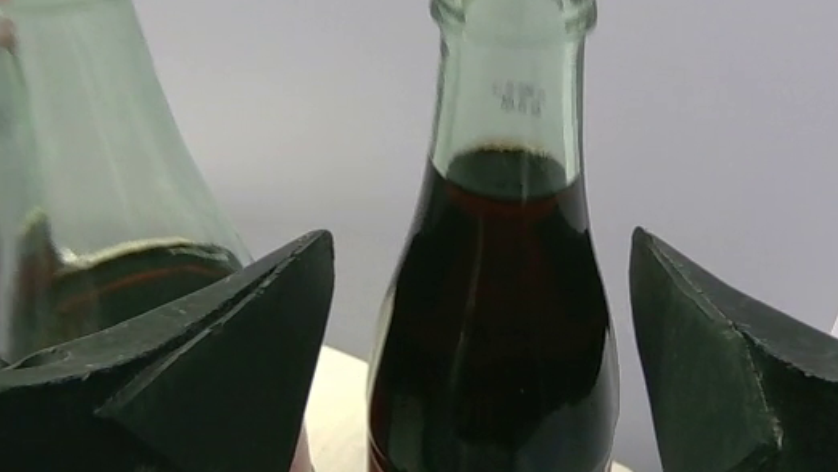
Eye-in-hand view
### How far left/right must the TCP travel to sit in line with the Coca-Cola bottle at <493, 395>? I need it in millimeters. Tell me briefly.
Probably 4 mm to the right.

### How far off is the Coca-Cola bottle at <493, 395> from whoever took this picture? I need it in millimeters. Tell me briefly.
About 120 mm from the camera.

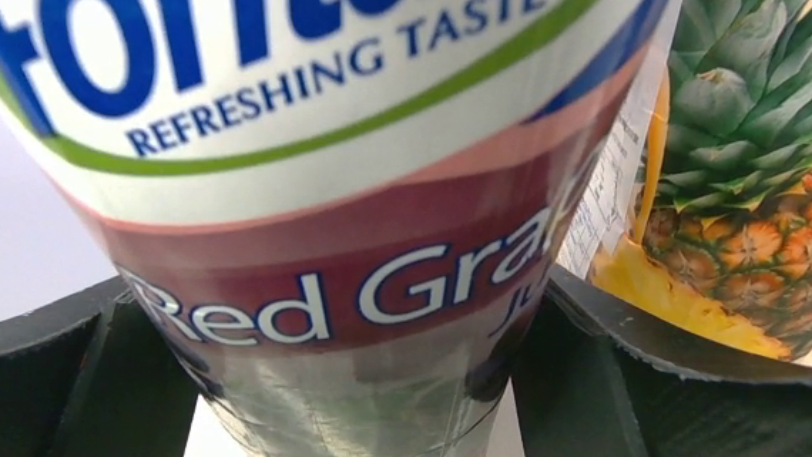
### How far left/right must the TCP travel to sit in line with the pineapple carton at <724, 251>? I need it in millimeters. Tell me briefly.
Probably 82 mm to the right.

### How far off is the pineapple carton at <724, 251> from whoever took this picture? I need it in millimeters. Tell me briefly.
About 123 mm from the camera.

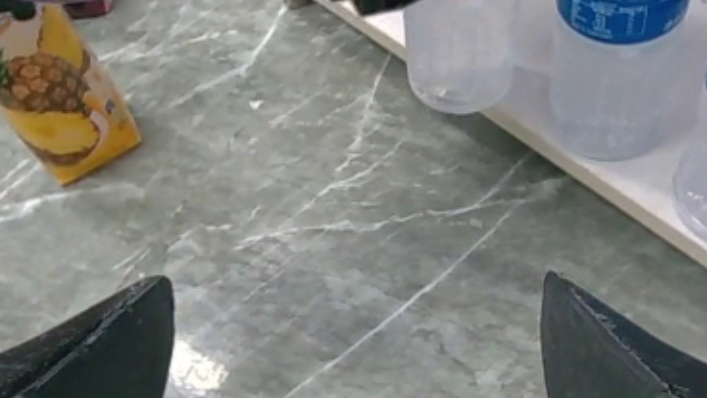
### How far left/right must the TCP travel to sit in line with the pineapple carton at <54, 97>? I need it in millimeters. Tell me briefly.
Probably 215 mm to the left.

### How far off is the pineapple carton at <54, 97> from whoever took this picture? I need it in millimeters. Tell me briefly.
About 506 mm from the camera.

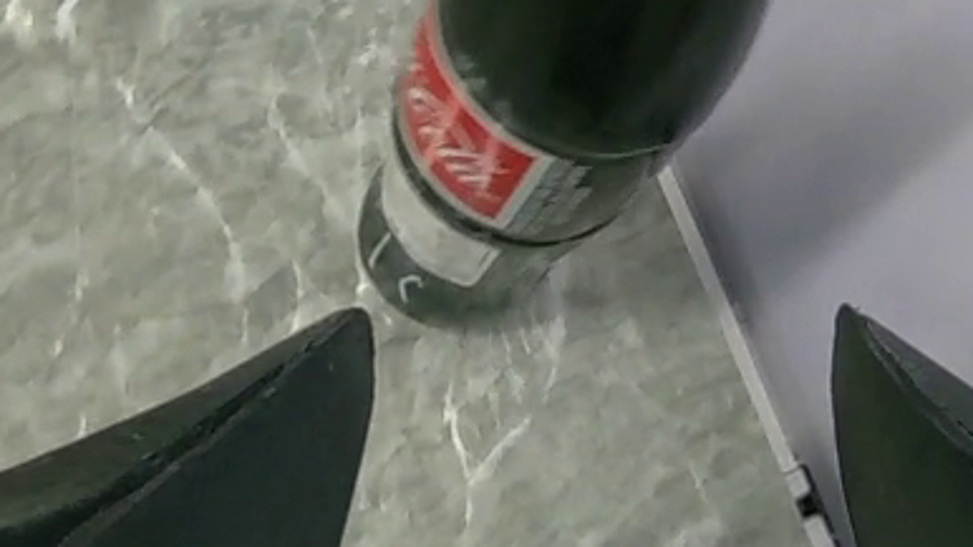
### How far left/right must the TCP travel to sit in line with the Coca-Cola bottle at <593, 16>? I need it in millimeters. Tell me briefly.
Probably 1 mm to the left.

### How far off is the Coca-Cola bottle at <593, 16> from whoever took this picture? I need it in millimeters. Tell me briefly.
About 160 mm from the camera.

